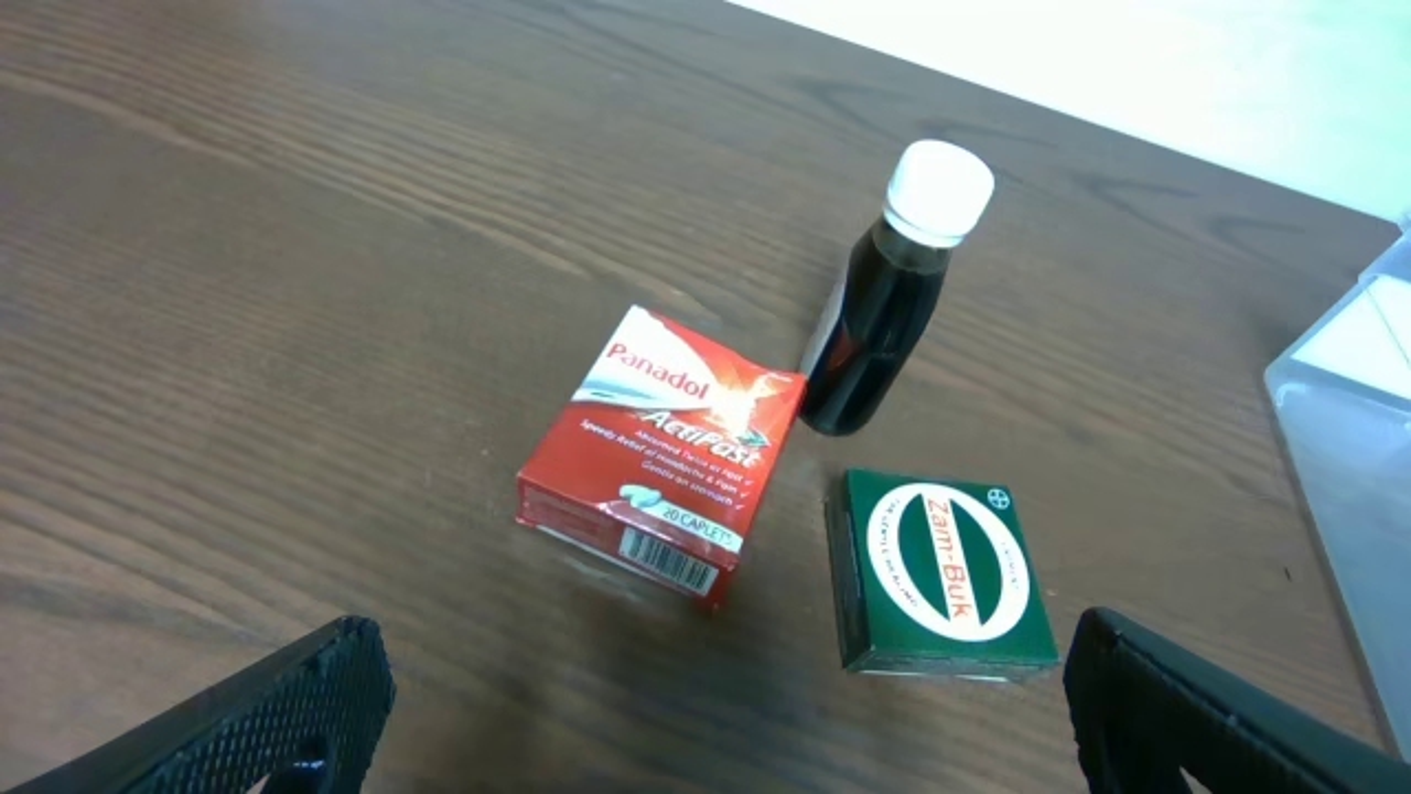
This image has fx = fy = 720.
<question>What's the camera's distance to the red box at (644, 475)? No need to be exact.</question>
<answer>Approx. 22 cm</answer>
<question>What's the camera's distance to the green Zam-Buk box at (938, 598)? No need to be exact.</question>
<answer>Approx. 22 cm</answer>
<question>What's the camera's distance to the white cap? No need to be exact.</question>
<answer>Approx. 22 cm</answer>
